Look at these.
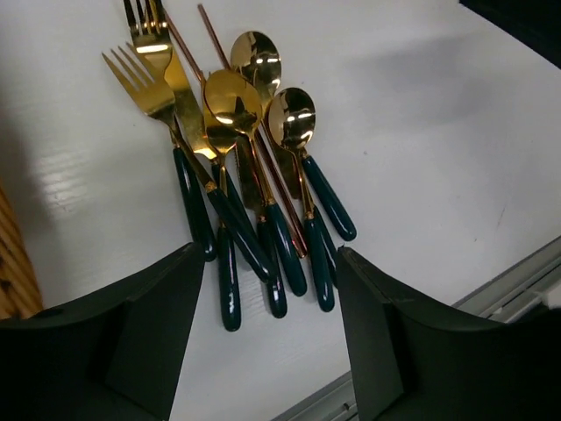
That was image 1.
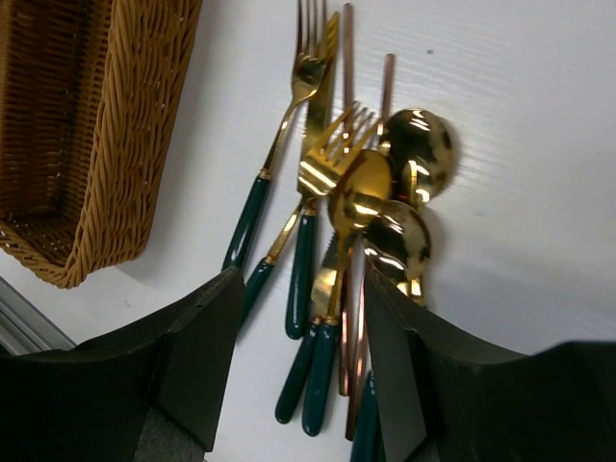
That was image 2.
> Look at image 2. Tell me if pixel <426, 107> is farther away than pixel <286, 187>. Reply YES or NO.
NO
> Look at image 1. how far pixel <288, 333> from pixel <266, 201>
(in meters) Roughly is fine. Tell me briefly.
Somewhere around 0.12 m.
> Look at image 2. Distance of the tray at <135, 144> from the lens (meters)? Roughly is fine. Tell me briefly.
Looks like 0.26 m.
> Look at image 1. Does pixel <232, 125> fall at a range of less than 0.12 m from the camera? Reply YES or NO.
NO
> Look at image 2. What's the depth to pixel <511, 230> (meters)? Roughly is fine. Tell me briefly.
Pixel <511, 230> sits about 0.18 m away.
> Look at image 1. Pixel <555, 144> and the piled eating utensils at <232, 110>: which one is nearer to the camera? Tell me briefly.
Looks like the piled eating utensils at <232, 110>.
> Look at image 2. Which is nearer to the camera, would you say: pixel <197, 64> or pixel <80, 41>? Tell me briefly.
Pixel <197, 64> is in front.
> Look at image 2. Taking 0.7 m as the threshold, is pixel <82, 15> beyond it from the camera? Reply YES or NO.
NO
